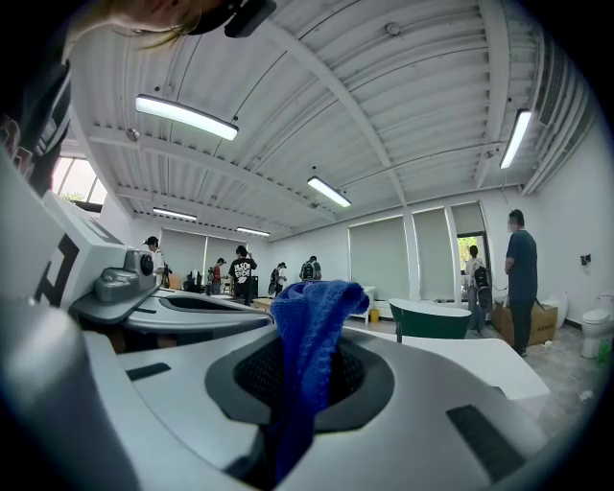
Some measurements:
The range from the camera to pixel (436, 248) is 102 in.
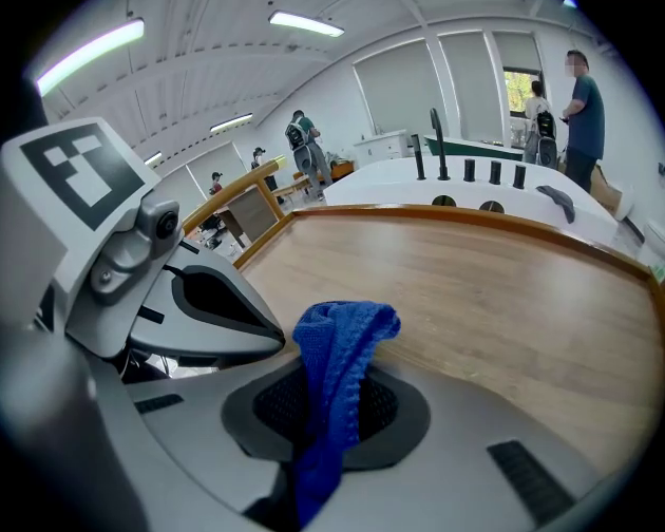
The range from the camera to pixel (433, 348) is 4 in.
